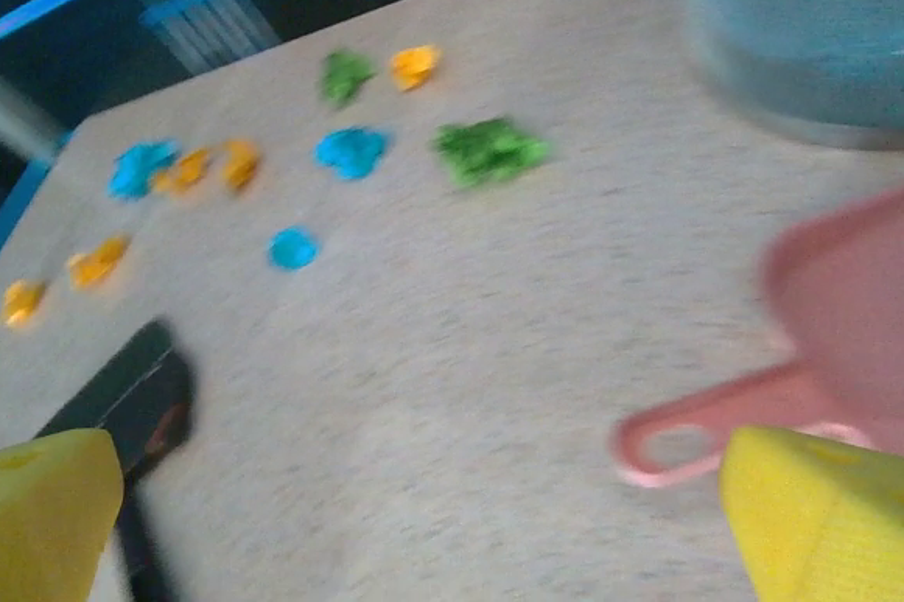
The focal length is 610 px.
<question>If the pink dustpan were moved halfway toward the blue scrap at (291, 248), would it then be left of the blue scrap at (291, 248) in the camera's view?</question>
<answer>No</answer>
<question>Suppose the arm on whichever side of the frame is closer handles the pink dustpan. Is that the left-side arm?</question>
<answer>No</answer>
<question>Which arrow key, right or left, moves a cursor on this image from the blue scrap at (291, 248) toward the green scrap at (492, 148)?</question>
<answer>Right</answer>
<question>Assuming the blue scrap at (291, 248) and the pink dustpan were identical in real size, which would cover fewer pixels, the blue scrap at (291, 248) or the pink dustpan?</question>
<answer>The blue scrap</answer>
